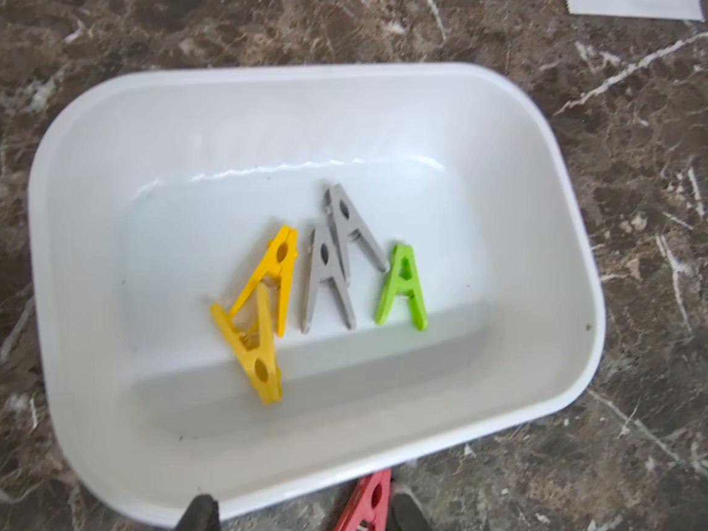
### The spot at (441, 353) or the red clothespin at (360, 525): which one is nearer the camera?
red clothespin at (360, 525)

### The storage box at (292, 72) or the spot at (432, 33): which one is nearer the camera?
storage box at (292, 72)

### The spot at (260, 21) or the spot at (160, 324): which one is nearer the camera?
spot at (160, 324)

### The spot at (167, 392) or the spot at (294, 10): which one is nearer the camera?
spot at (167, 392)

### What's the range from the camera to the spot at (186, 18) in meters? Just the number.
0.245

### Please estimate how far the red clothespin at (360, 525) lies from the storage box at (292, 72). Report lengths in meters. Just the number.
0.210

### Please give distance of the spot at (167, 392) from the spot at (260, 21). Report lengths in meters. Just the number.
0.218

